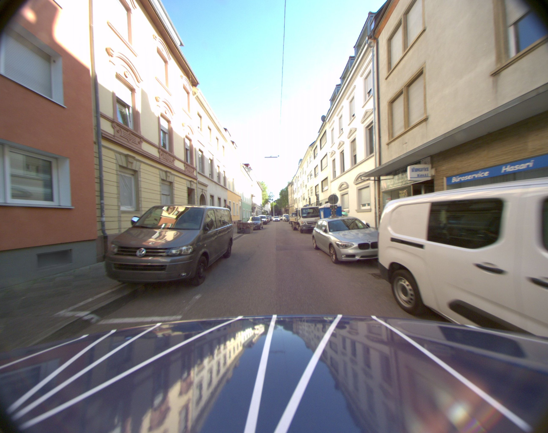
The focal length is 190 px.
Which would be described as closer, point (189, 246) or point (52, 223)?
point (189, 246)

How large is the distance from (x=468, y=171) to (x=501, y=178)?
3.03ft

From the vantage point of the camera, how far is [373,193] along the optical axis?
1208 centimetres

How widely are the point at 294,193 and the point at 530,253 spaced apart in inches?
2435

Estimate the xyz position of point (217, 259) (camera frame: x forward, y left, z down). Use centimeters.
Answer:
(585, 175, 123)

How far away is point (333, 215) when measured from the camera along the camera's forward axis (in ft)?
36.6

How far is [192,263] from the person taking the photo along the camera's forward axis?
13.3 ft

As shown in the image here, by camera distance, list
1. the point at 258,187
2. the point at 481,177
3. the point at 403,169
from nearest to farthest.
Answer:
the point at 481,177 < the point at 403,169 < the point at 258,187

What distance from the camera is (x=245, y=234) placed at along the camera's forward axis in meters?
18.1

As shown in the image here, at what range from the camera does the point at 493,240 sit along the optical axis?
1.63 metres

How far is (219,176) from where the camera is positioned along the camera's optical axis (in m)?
20.4

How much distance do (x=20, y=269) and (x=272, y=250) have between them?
7.62m

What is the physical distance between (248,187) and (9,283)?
1537 inches

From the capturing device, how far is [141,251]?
3.76 m

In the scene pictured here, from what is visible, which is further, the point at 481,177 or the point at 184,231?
the point at 481,177

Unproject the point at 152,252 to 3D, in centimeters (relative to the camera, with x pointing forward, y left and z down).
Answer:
(385, 245, 67)

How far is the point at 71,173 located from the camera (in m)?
5.46

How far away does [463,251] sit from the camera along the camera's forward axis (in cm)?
331

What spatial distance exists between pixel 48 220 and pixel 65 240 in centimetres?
68

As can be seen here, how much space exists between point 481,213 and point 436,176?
22.2ft

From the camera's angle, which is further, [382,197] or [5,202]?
[382,197]

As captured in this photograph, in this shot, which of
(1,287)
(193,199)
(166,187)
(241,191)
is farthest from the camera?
(241,191)

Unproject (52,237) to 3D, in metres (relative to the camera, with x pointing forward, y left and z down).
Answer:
(4.97, 5.73, 0.49)
